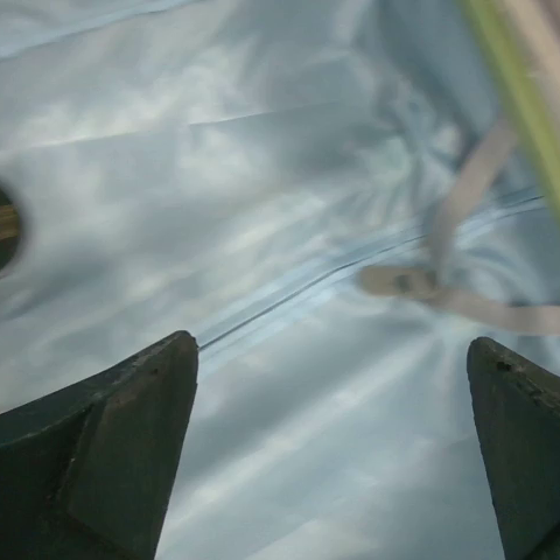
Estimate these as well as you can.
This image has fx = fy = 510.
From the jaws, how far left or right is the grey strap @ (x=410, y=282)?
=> right 5.8 cm
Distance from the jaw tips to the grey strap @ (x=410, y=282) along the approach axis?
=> approximately 17.1 cm
